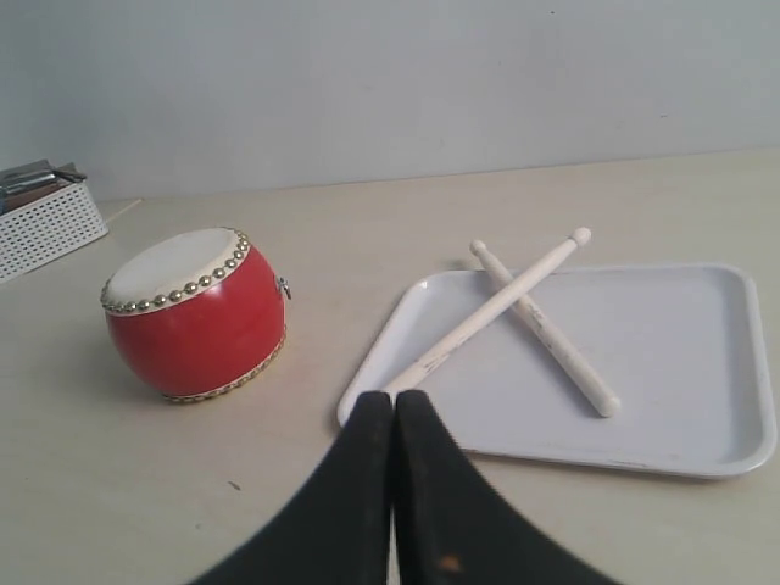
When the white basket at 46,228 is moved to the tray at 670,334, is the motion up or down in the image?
down
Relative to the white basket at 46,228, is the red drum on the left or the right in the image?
right
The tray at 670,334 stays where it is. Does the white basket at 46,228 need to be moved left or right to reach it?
right
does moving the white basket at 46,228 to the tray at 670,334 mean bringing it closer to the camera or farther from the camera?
closer
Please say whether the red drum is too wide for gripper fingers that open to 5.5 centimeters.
yes
